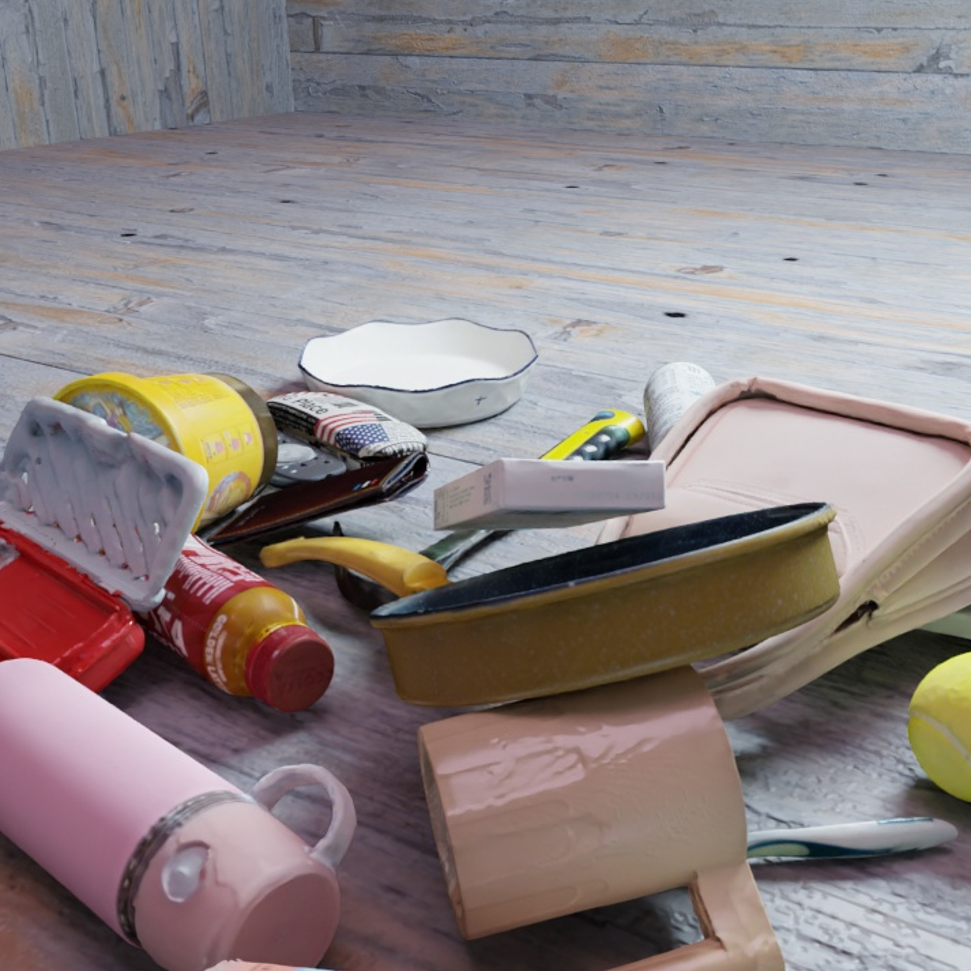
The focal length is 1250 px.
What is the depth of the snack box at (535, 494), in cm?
66.3
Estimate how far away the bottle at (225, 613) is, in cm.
65.3
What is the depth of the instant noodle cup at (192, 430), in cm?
79.5
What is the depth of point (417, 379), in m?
1.042
